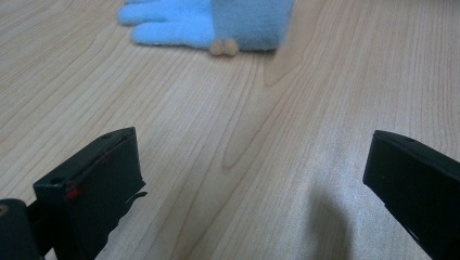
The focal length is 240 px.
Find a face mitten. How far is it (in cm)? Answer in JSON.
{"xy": [226, 26], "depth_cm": 14.8}
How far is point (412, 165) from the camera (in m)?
0.067
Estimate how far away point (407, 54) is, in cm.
15.5
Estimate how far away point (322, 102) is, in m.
0.136
